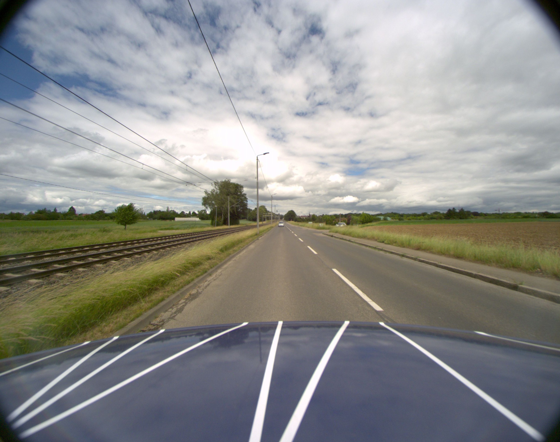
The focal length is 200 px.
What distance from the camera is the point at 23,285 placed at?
5.32 meters

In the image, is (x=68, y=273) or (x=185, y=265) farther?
(x=68, y=273)

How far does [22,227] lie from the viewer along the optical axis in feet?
122

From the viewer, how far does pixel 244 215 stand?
7906 centimetres

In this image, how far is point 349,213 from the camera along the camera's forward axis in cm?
6650

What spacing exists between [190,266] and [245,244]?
7.62m

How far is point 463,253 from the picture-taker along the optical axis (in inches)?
316

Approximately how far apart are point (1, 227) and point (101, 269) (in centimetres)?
5375

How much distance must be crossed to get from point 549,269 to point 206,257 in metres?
9.86

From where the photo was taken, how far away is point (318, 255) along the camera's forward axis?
371 inches

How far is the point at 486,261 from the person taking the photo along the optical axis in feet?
22.7

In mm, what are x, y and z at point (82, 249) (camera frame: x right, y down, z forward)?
(-11801, 1553, 11698)

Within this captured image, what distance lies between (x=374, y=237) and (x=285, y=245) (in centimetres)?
751

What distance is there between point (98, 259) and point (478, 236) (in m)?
39.9

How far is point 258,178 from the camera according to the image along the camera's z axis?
22072 millimetres

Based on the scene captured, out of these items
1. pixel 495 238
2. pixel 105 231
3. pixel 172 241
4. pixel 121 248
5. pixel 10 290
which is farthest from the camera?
pixel 105 231

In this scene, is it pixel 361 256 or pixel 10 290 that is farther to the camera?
pixel 361 256

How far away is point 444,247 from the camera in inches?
363

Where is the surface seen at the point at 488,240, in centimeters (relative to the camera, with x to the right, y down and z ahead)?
(2438, 199, 2314)

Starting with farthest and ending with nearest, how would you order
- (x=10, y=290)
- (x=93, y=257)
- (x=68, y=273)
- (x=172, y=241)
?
(x=172, y=241)
(x=93, y=257)
(x=68, y=273)
(x=10, y=290)

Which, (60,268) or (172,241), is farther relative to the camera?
(172,241)

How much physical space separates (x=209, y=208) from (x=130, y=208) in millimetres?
36849

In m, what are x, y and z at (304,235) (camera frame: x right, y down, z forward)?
(2.61, 1.42, 21.74)
